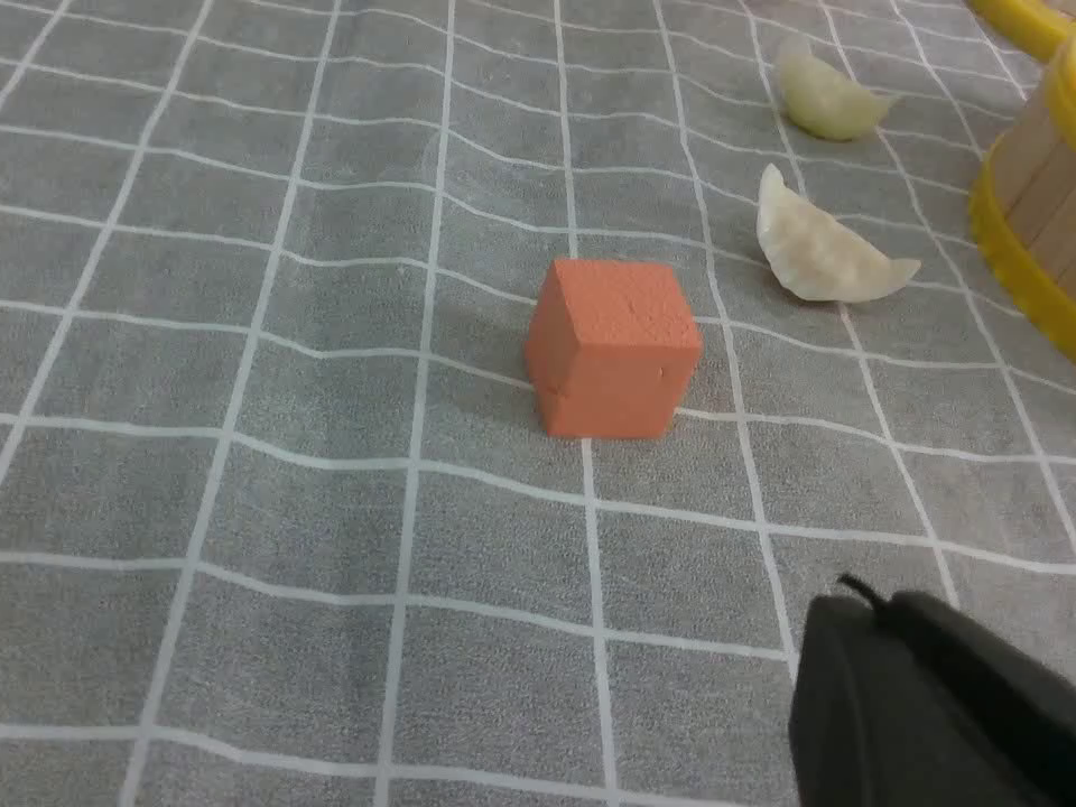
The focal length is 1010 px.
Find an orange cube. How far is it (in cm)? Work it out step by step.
Location: (612, 345)
Edge pixels: (611, 437), (615, 262)
Size in pixels = sqrt((615 - 611)^2 + (437 - 262)^2) = 175 px
Physical size ≈ 4.9 cm
Depth = focal length * physical size / size in pixels = 1010 * 4.9 / 175 = 28.3 cm
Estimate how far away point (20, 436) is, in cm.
24.6
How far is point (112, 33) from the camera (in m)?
0.379
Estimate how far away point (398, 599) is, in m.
0.234
